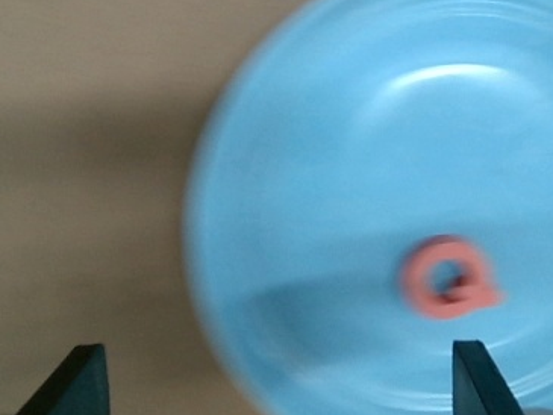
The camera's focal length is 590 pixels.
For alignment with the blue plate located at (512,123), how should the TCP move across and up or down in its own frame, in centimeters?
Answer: 8cm right, 6cm up.
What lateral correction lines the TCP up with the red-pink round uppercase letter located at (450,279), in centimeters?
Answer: 6cm right.
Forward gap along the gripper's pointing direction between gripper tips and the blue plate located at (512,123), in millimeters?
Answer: 62mm.
